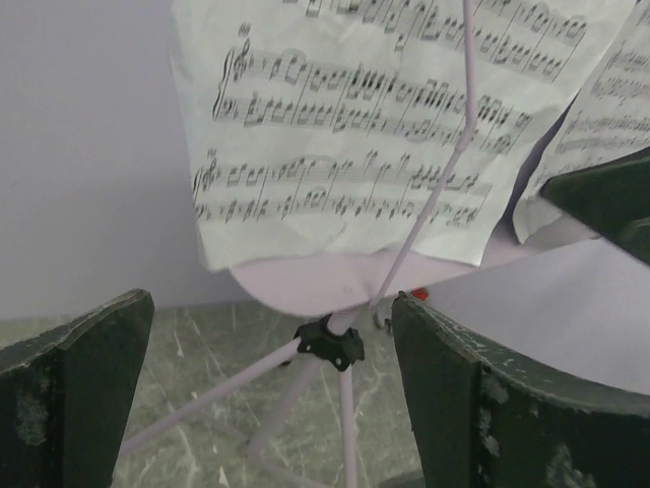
The gripper's remaining advance to be level with the page seen at <320, 81> is 6.6cm.
Measured against the claw, the page seen at <320, 81> lies right.
